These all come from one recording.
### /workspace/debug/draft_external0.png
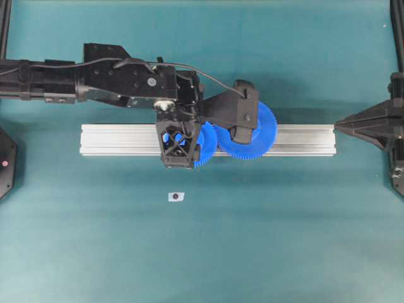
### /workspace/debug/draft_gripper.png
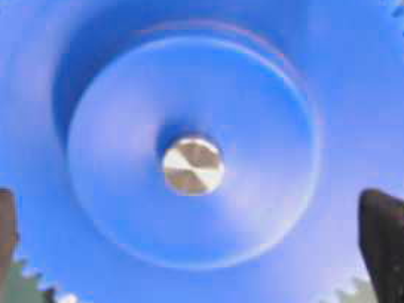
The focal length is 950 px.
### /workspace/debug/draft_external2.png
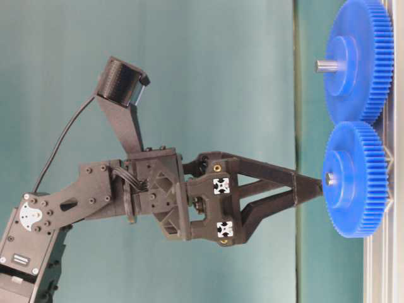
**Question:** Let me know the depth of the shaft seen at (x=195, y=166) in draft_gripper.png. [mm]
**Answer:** approx. 184 millimeters

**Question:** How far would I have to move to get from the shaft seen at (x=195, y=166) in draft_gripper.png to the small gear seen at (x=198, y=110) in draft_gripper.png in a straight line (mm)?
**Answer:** approx. 11 millimeters

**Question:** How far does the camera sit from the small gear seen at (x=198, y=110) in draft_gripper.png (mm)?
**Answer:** approx. 184 millimeters

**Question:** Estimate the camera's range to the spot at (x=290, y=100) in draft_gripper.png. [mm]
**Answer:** approx. 184 millimeters

